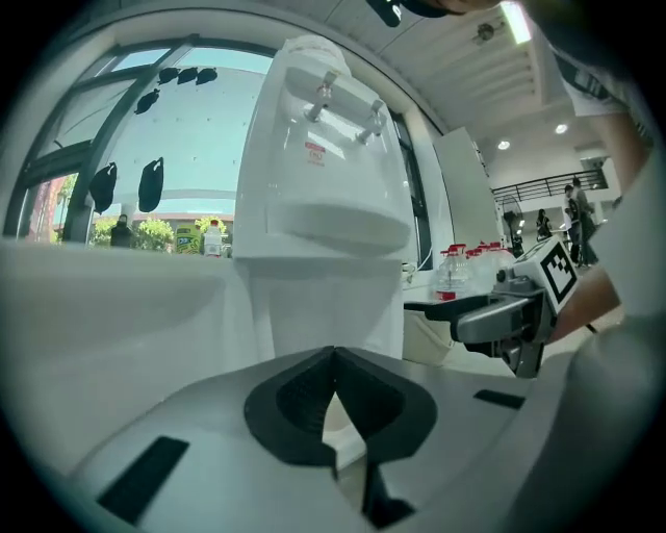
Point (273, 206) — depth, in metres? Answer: roughly 0.146 m
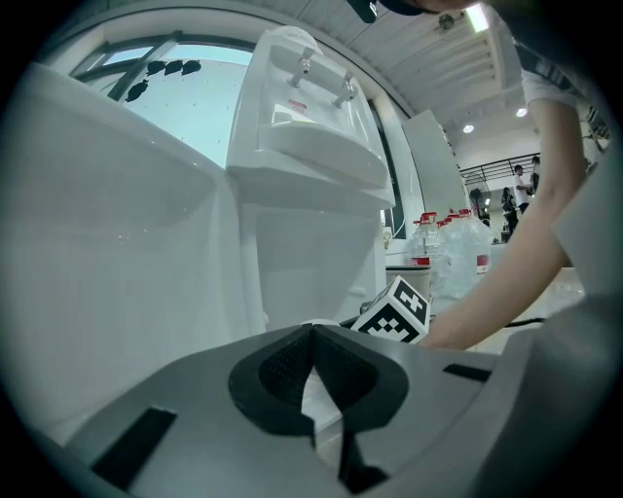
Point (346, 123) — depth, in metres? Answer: roughly 0.257 m
